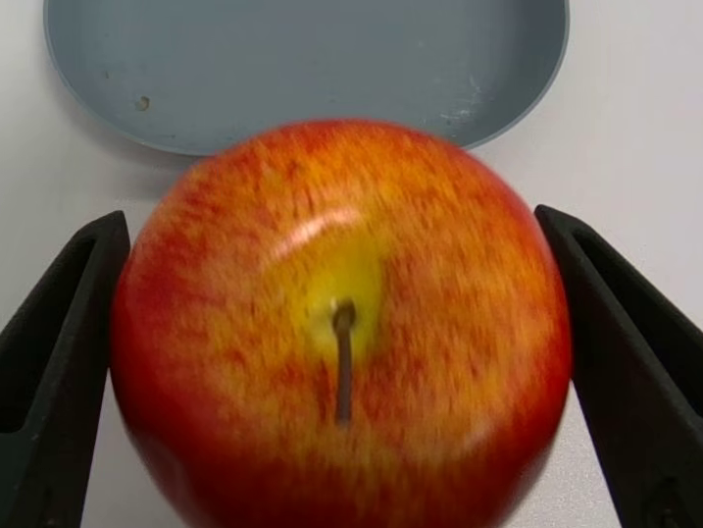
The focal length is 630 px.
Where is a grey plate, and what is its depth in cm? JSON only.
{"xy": [249, 12], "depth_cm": 18.7}
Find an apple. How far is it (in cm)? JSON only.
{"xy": [340, 316], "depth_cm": 8.3}
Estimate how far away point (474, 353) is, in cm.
8.0
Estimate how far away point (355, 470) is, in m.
0.077
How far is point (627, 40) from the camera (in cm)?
18.7
